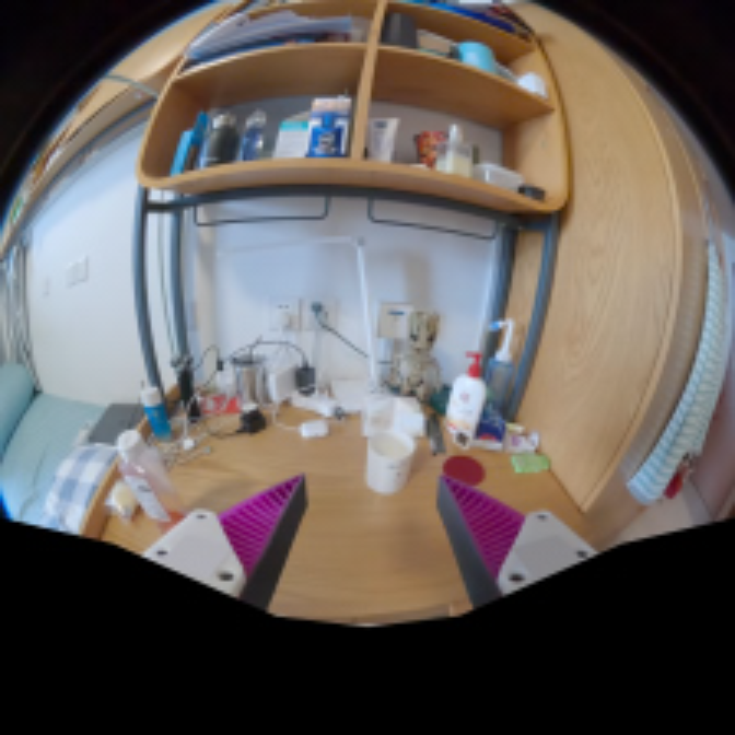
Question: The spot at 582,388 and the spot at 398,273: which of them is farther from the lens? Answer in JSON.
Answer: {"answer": "spot at 398,273"}

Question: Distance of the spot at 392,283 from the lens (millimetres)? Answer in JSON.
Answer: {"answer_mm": 688}

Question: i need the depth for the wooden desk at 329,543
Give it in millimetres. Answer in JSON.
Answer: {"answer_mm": 360}

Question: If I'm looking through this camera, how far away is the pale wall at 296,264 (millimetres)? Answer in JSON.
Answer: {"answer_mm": 641}

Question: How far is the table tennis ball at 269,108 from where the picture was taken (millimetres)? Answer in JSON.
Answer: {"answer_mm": null}

